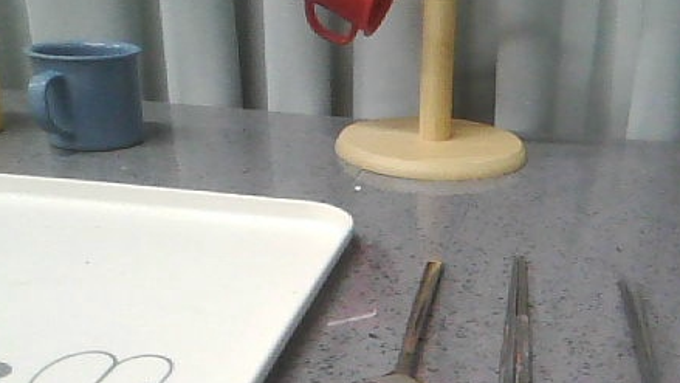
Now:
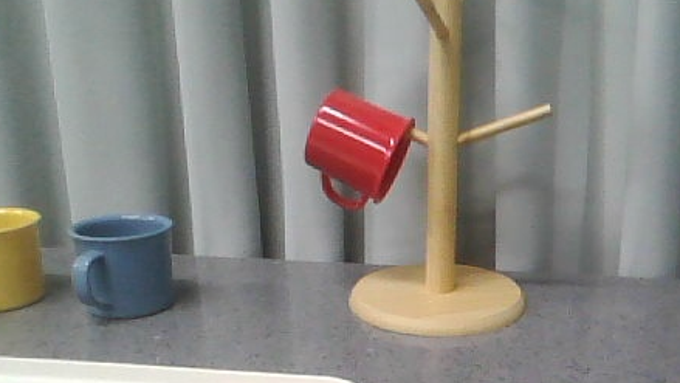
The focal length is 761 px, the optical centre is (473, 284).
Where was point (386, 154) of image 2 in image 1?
out of view
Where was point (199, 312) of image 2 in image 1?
[171, 149]
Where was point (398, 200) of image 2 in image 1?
[391, 48]
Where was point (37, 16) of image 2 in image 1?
out of view
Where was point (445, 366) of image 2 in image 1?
[438, 205]
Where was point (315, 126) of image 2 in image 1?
out of view
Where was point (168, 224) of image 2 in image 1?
[134, 50]
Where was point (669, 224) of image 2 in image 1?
out of view
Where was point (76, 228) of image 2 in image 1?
[34, 48]
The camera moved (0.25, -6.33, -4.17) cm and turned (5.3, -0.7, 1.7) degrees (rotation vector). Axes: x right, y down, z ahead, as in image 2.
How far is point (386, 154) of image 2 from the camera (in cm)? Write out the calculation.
Match in image 1: out of view, so can't triangulate
Depth ≈ 59.0 cm
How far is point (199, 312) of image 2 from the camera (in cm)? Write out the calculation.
Match in image 1: (171, 149)
Lens distortion: small
With the camera's turn undone = (171, 149) rotated by (-5.3, 0.7, -1.7) degrees = (182, 230)
Disparity in y = 230 - 312 = -82 px
Pixels from centre = 230 - 284 = -54 px
Depth = (focal length × move down - pixels from centre × move ahead) / disparity = (761 × (-6.33) - (-54) × (-4.17)) / (-82) = (-4817.13 - 225.18) / (-82) = -5042.31 / (-82) = 61.5 cm
